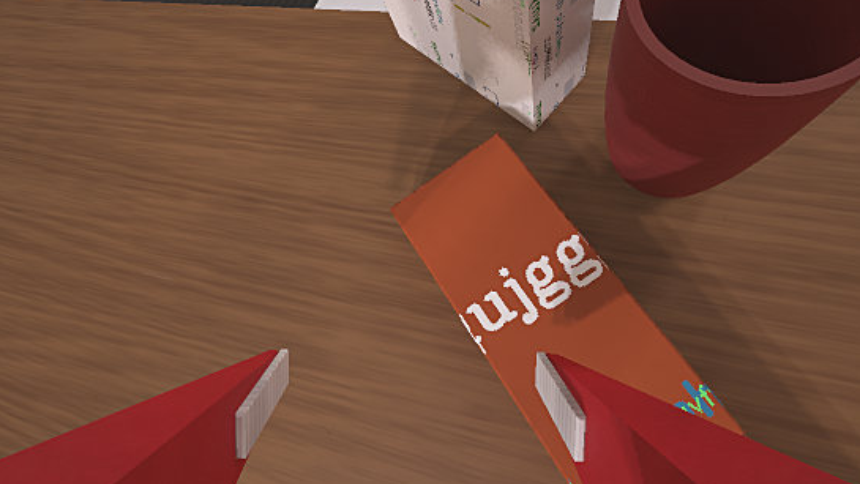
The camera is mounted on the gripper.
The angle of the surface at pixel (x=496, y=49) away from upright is 0 degrees.
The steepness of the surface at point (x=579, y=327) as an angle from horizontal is 0 degrees.
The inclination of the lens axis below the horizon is 72 degrees.
